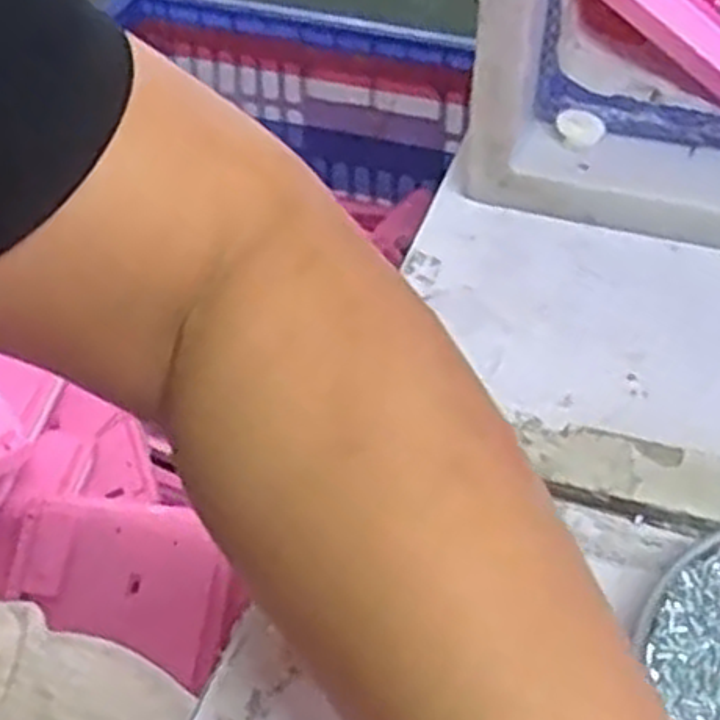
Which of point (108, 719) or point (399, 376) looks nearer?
point (399, 376)

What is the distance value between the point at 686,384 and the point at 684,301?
0.177 feet

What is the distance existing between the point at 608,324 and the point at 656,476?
83 millimetres

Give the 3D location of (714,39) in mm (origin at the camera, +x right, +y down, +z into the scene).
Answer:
(176, -159, 530)

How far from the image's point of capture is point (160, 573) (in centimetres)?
78.4

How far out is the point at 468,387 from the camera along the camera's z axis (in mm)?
261

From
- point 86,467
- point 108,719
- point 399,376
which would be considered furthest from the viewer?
point 86,467

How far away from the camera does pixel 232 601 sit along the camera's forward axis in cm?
77.9

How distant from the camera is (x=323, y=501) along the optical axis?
0.759ft

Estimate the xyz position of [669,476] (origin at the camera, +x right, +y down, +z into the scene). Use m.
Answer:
(0.115, 0.043, 0.399)

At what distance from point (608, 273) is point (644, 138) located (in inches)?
3.16

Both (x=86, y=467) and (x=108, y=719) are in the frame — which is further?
(x=86, y=467)

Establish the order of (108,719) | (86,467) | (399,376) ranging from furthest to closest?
1. (86,467)
2. (108,719)
3. (399,376)

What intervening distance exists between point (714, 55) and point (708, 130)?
44mm

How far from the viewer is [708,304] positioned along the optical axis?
0.467 m

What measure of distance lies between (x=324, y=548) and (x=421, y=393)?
4.5cm

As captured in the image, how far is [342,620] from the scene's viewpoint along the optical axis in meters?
0.226

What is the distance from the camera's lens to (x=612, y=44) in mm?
572

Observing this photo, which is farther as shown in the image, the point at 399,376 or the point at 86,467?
the point at 86,467

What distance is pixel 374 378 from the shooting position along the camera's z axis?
252 millimetres

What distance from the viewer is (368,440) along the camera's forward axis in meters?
0.239

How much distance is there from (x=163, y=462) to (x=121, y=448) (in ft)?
0.141

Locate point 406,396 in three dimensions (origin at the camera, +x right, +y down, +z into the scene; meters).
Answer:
(0.011, 0.009, 0.250)
